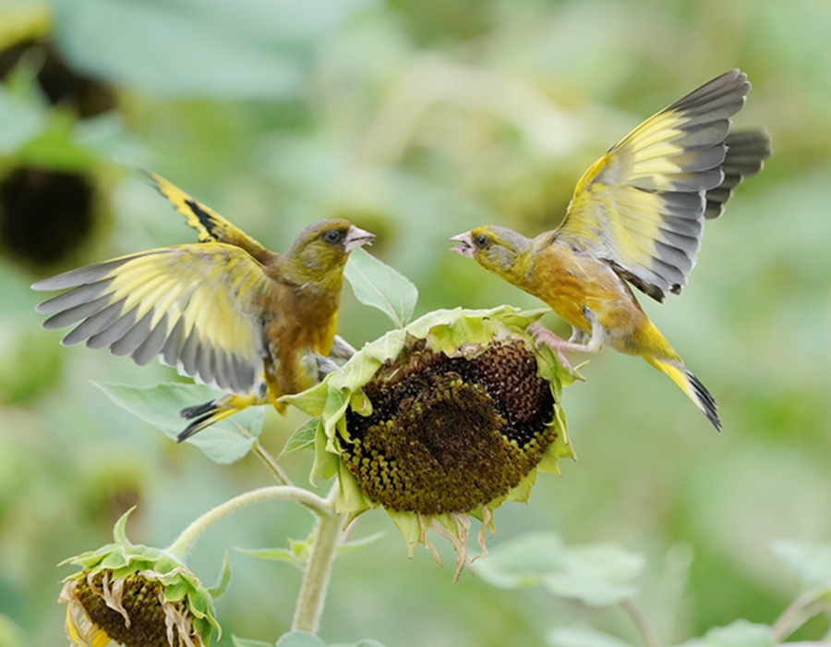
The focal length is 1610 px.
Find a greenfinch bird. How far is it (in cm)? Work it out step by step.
Location: (633, 230)
Endpoints: (545, 341), (747, 80)
Apparent span = √((747 - 545)² + (341 - 80)²) = 330 px
Physical span ≈ 13.5 cm
Depth = focal length · physical span / apparent span = 1610 · 13.5 / 330 = 65.9 cm
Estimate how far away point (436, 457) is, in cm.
60.8
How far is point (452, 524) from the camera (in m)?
0.621
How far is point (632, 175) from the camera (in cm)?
64.3
